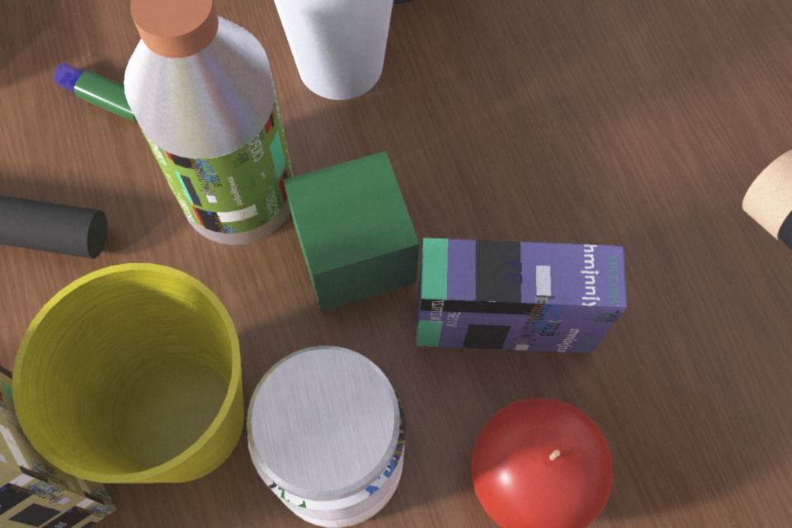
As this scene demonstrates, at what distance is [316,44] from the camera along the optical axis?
435mm

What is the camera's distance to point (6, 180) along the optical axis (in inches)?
18.45

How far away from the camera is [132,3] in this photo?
0.322 metres

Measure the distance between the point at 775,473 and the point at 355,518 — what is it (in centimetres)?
20.1

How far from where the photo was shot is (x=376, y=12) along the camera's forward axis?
1.379ft

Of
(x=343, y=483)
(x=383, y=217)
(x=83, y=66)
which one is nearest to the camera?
(x=343, y=483)

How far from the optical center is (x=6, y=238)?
0.436 m

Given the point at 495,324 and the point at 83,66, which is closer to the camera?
the point at 495,324

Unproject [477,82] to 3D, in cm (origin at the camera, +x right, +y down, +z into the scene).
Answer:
(4.6, -10.2, 49.4)

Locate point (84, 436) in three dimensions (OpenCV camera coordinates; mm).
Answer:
(-132, 73, 371)

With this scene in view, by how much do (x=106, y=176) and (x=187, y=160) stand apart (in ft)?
0.390

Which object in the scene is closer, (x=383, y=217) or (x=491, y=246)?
(x=491, y=246)

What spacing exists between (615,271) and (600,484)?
8.9 cm

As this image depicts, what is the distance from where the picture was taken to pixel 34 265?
1.479 ft

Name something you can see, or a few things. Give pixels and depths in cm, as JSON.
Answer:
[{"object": "plug", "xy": [95, 89], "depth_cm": 47.5}, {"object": "bottle", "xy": [210, 118], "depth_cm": 35.0}]

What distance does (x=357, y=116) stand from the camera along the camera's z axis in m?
0.485

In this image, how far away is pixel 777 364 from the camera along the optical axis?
43.4 centimetres

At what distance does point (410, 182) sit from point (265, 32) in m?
0.127
